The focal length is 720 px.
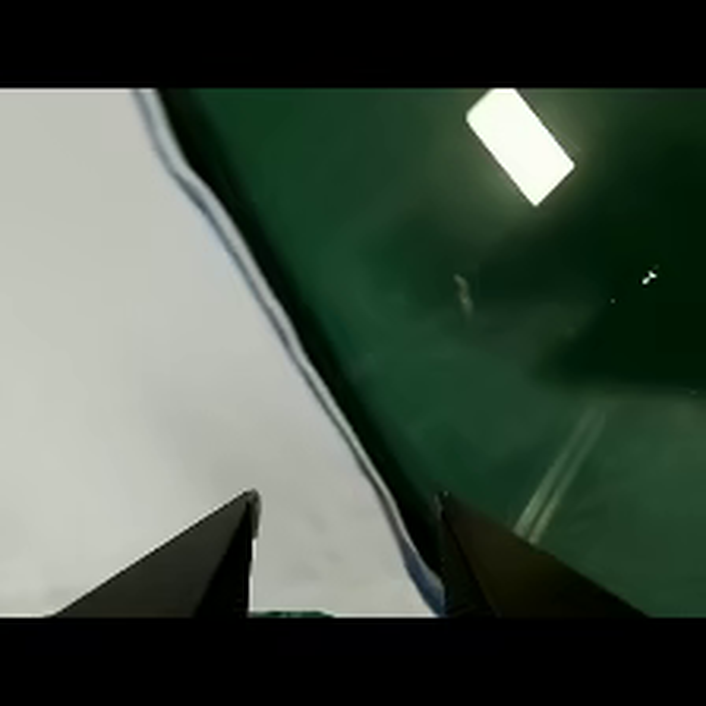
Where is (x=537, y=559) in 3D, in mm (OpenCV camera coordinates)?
(40, 29, 125)

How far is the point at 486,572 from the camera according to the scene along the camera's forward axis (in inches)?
4.98

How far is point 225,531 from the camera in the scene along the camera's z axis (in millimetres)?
143

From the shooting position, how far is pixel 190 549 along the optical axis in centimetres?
13.3

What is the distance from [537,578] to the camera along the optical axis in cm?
11.7

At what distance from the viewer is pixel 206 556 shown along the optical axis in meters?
0.132

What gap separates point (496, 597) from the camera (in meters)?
0.121

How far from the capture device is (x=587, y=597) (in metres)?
0.111

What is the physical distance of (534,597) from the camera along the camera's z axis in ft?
0.366

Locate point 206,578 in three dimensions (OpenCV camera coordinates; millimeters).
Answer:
(-18, 33, 129)

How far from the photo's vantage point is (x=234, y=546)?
0.145 metres

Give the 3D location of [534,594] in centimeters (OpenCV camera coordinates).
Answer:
(3.5, 3.1, 11.2)
